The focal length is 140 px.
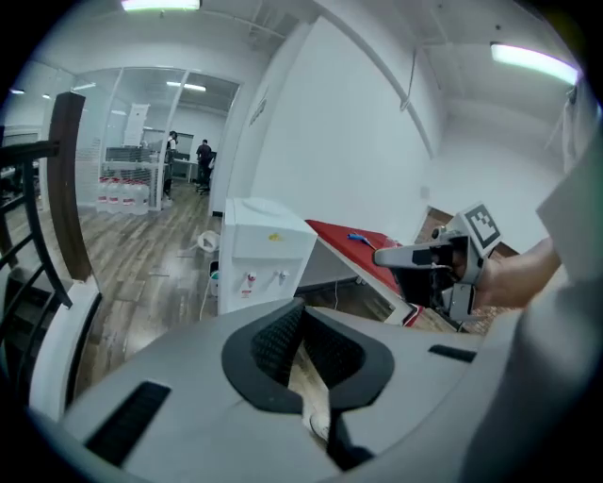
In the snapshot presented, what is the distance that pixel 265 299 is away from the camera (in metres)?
0.556

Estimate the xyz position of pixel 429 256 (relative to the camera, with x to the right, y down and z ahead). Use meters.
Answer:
(0.159, 0.022, 0.145)

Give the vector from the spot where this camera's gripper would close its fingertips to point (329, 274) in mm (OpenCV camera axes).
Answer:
(256, 320, 1348)

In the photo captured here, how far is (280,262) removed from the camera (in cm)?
47.0

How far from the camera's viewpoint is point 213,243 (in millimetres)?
1521

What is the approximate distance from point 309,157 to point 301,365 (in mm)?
1317

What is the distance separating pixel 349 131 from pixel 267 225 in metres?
0.921

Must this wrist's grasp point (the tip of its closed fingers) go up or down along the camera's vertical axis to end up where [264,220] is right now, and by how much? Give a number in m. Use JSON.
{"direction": "up", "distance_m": 0.107}

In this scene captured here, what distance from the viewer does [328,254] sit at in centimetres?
128.7

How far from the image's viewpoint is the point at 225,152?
77.50 inches

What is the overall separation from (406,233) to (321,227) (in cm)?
196.2

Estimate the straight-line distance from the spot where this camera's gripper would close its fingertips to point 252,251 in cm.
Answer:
32.0

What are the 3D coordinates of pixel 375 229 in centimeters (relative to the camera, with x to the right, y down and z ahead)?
(82.3, -10.6, 153.2)

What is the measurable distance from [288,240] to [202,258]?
4.524ft

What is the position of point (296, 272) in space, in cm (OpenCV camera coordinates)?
(-3.1, 12.7, 52.9)

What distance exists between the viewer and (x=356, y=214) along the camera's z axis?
1235 mm

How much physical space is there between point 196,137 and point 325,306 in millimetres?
6221

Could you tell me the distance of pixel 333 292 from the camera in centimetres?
154.4

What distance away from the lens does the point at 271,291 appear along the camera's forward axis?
0.555 metres

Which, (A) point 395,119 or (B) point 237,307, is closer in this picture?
(B) point 237,307

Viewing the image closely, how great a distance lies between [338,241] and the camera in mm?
767

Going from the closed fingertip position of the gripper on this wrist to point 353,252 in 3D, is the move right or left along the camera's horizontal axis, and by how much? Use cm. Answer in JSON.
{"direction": "right", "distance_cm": 24.3}

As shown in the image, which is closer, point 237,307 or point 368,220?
point 237,307

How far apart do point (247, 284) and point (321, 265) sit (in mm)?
926

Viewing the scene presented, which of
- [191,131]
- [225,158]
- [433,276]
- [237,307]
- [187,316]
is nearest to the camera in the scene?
[433,276]

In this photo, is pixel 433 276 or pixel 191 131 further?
pixel 191 131

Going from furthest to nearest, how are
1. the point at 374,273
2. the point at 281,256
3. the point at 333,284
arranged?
1. the point at 333,284
2. the point at 374,273
3. the point at 281,256
